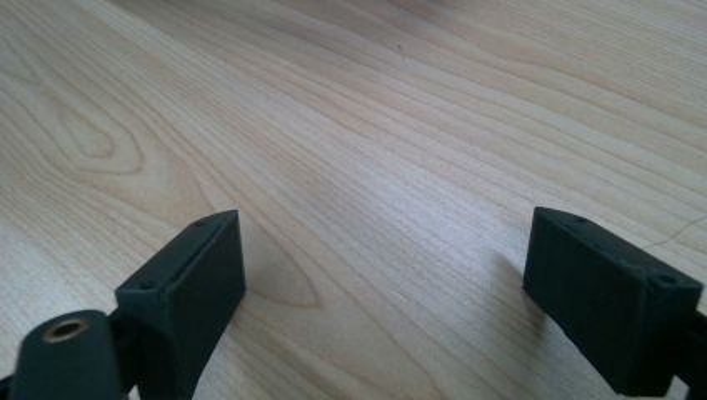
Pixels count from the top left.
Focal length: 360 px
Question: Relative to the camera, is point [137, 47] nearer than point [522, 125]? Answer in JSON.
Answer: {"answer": false}

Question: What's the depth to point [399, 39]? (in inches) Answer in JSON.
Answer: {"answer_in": 6.1}

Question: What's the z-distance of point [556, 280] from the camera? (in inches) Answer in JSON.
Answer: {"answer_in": 3.0}

